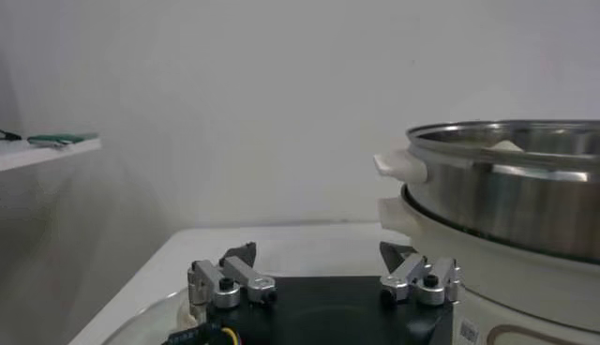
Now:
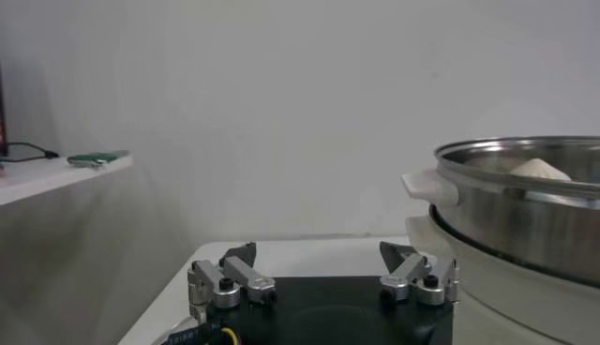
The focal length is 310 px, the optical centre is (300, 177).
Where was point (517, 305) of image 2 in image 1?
[483, 278]
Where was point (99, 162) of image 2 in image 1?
[64, 143]
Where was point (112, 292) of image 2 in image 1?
[84, 283]
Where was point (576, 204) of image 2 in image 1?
[538, 176]
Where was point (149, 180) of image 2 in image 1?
[121, 166]
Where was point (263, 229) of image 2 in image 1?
[241, 216]
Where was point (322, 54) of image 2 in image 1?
[299, 37]
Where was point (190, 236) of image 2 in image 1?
[165, 224]
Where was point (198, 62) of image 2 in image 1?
[171, 42]
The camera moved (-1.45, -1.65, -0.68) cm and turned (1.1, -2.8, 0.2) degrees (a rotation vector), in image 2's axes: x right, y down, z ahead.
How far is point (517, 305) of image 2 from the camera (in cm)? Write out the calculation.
Same point in image 1: (483, 278)
Lens distortion: small
With the camera's turn undone = (483, 278) rotated by (-1.1, 2.8, -0.2) degrees = (506, 287)
Disparity in y = 287 - 305 = -18 px
Pixels from centre = 287 - 177 = 110 px
Depth = (focal length · move down - pixels from centre · move ahead) / disparity = (310 · (-1.65) - 110 · (-0.68)) / (-18) = (-511.5 - (-74.8)) / (-18) = -436.7 / (-18) = 24.3 cm
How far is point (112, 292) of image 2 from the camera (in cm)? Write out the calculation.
Same point in image 1: (84, 283)
Lens distortion: small
With the camera's turn undone = (84, 283) rotated by (-1.1, 2.8, -0.2) degrees = (105, 287)
Disparity in x = 105 - 112 = -7 px, too small to triangulate
Estimated depth ≈ 74.0 cm
